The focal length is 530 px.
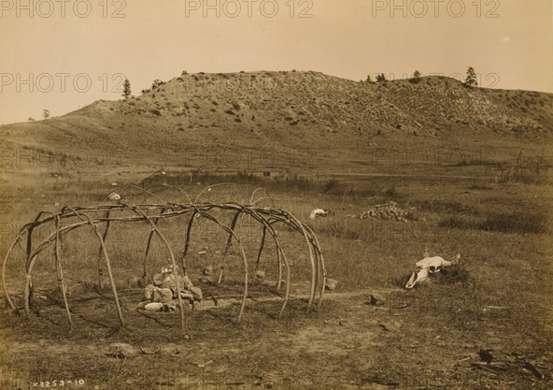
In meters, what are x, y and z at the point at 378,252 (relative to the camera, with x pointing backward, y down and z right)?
(-16.85, 1.80, 3.24)

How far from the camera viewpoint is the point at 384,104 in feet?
236

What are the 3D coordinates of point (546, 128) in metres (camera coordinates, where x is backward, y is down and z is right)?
(-72.92, -9.09, 37.06)

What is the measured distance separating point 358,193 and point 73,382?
80.8ft

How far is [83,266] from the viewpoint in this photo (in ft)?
47.4

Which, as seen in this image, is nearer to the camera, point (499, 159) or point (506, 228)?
point (506, 228)

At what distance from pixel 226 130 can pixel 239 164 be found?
12958mm

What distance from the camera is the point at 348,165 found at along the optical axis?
46.7m

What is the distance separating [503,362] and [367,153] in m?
46.5

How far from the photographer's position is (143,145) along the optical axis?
48.4 metres

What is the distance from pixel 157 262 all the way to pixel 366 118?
55321 millimetres

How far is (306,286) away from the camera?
514 inches

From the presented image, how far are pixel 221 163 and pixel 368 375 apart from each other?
124ft

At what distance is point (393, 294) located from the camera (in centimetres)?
1236

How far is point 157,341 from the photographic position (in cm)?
889

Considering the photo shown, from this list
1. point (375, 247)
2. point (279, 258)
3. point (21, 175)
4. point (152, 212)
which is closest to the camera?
point (279, 258)

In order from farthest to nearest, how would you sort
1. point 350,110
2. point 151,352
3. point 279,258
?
point 350,110 → point 279,258 → point 151,352

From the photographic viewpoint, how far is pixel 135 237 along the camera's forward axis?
1799 centimetres

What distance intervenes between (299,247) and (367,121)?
167 ft

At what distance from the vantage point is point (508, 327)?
33.1 ft

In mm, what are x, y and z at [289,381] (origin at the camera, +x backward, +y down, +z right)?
(-7618, 2659, 180)

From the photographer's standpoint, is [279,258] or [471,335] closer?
[471,335]
